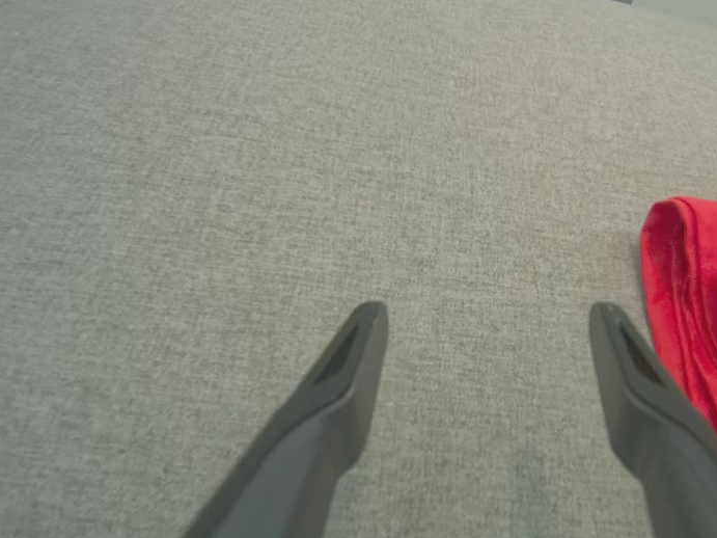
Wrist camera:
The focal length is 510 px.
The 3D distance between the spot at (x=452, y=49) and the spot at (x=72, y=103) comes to 16.4 cm.
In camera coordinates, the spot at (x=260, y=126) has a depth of 20.2 cm.
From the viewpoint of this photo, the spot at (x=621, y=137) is 21.0 cm away.
